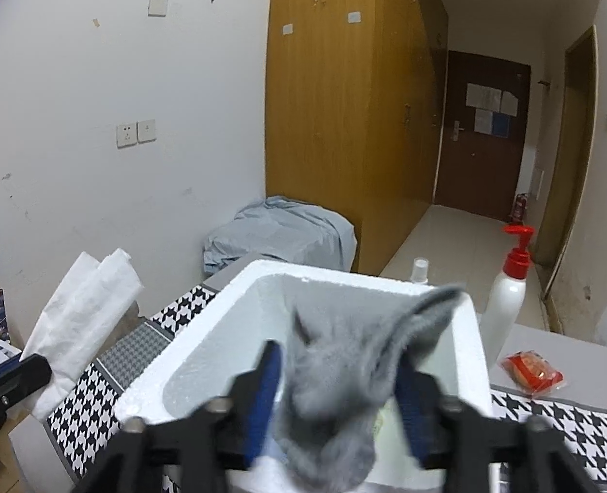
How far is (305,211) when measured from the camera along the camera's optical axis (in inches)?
57.84

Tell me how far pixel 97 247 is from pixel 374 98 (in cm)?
130.4

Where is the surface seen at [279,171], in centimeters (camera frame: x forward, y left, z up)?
(159.0, 13.8, 40.8)

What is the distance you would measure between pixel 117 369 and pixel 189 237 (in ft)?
3.316

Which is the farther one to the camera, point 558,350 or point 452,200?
point 452,200

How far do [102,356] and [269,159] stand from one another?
1.408m

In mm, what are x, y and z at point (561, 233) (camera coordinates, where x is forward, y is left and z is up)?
(1858, -2220, 175)

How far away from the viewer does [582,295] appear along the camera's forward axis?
102.1 centimetres

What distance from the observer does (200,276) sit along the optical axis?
1.391 meters

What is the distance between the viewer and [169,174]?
110.7 cm

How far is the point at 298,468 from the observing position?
85 millimetres

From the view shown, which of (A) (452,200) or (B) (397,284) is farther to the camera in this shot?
(A) (452,200)

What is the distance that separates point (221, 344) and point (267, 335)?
55 mm

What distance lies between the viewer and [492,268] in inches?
81.38

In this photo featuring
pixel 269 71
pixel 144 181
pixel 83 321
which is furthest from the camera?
pixel 269 71

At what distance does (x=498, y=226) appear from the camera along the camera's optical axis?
2958 millimetres

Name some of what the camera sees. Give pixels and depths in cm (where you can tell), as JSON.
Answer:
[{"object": "red packet", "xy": [532, 373], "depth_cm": 26.4}, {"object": "grey sock", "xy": [348, 378]}, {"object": "foam box", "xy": [218, 330], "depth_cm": 17.6}]

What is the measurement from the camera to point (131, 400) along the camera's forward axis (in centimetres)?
11.5
